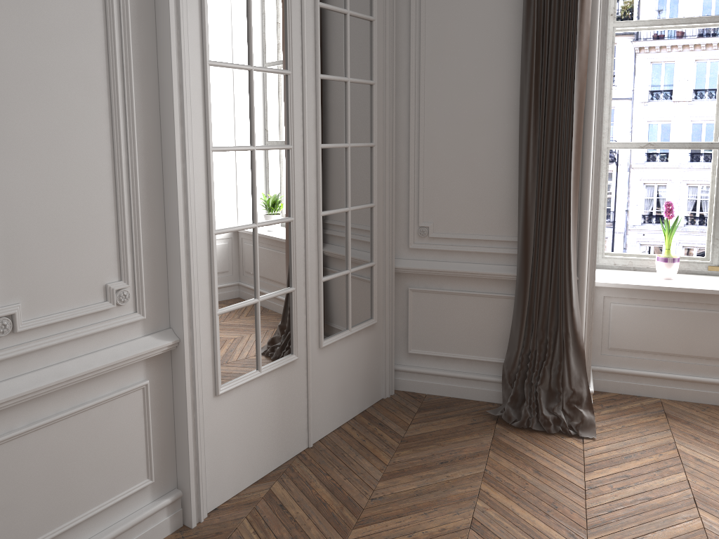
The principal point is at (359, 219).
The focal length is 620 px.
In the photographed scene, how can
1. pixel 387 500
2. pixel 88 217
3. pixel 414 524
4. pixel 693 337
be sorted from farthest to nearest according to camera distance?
pixel 693 337 → pixel 387 500 → pixel 414 524 → pixel 88 217

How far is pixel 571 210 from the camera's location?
10.7ft

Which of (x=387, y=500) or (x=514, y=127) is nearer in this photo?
(x=387, y=500)

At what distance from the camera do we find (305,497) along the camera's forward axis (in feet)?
8.82

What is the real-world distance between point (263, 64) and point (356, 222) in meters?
1.03

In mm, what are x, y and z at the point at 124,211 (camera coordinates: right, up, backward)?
(-828, 27, -2188)

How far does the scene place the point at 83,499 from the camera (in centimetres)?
215

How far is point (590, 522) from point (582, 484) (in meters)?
0.28

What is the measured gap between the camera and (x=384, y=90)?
345 cm

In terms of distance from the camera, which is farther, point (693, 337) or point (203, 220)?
point (693, 337)

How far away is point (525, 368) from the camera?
136 inches

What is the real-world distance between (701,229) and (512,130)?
4.02 m

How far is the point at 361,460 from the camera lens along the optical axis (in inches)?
118

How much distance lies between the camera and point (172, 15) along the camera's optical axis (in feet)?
7.29

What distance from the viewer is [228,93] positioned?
8.23 ft

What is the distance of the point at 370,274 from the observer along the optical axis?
3490 millimetres

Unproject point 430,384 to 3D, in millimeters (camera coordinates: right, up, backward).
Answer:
(430, -996, -3742)

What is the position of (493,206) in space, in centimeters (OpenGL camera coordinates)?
(76, 7, -352)

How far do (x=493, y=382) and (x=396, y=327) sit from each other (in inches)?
25.7

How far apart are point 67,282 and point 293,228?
3.55ft

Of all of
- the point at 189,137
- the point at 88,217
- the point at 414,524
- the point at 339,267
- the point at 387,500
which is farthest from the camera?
the point at 339,267

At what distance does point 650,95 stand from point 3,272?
623 centimetres

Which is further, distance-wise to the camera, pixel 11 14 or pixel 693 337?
pixel 693 337
